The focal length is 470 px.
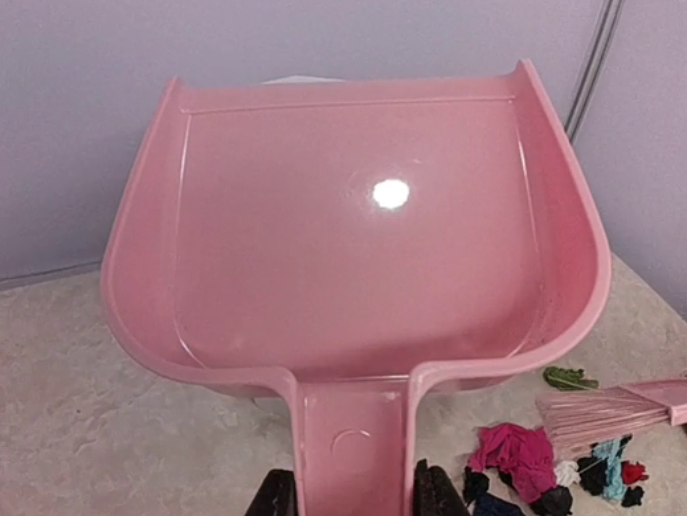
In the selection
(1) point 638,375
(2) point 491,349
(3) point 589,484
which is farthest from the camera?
(1) point 638,375

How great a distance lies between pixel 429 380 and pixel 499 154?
98mm

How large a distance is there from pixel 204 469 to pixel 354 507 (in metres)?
0.38

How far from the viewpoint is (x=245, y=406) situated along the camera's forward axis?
1.523 ft

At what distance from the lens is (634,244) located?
83.2cm

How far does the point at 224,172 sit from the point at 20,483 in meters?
0.41

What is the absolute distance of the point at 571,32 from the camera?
0.74 meters

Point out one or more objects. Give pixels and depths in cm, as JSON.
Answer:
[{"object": "dustpan", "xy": [348, 244], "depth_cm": 14.7}]

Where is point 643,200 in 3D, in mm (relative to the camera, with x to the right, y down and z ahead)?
(597, -114, 794)

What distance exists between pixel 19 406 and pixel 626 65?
1.12 m

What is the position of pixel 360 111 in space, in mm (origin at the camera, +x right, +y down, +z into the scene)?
(6, -54, 169)

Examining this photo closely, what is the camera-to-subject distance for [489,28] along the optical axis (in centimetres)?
66.1

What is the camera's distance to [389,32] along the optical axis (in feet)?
1.96

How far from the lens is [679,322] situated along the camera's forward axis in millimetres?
675

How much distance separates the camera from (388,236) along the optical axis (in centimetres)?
14.8

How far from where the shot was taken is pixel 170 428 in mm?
428

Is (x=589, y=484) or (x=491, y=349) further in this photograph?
(x=589, y=484)

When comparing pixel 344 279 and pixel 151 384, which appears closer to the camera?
pixel 344 279
